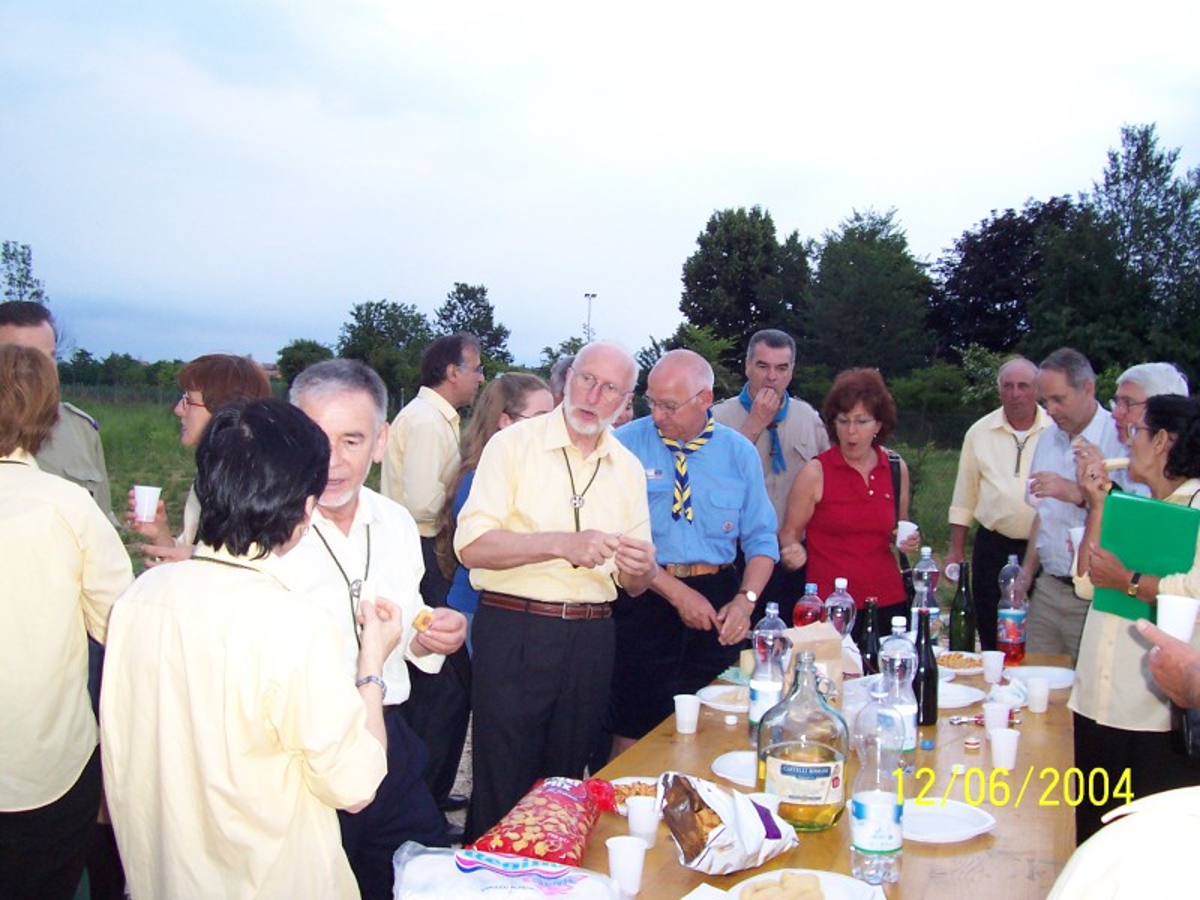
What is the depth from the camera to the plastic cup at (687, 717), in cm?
310.2
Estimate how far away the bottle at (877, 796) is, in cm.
216.9
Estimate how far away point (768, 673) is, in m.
2.94
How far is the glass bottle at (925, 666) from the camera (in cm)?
324.4
